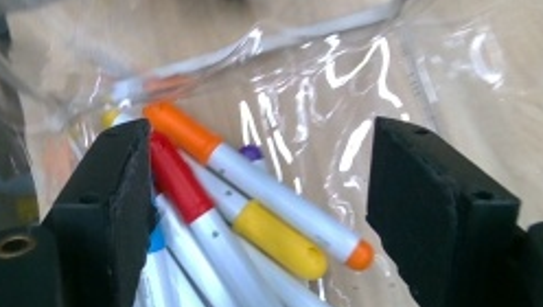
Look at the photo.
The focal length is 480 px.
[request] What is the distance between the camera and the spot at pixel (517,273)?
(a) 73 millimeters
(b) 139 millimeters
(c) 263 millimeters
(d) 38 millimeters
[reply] (a)
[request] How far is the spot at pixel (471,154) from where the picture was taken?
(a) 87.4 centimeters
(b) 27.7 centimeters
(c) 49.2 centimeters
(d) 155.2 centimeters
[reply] (b)
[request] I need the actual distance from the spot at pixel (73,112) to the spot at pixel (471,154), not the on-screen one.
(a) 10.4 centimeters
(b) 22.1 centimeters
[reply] (b)
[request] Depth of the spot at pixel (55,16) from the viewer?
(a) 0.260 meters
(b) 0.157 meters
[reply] (a)
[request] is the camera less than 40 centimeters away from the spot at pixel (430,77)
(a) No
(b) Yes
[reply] (b)
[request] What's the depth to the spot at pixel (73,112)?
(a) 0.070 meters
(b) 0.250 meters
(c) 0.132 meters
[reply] (b)
